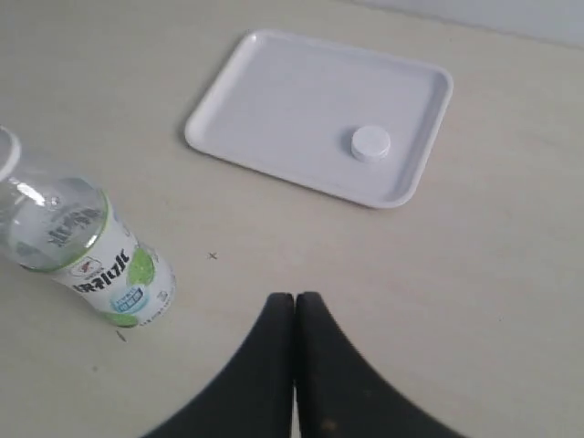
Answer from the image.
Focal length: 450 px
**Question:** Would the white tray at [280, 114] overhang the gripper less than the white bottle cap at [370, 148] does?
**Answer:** No

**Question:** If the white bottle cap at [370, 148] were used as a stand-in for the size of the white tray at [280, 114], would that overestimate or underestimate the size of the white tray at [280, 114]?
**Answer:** Underestimate

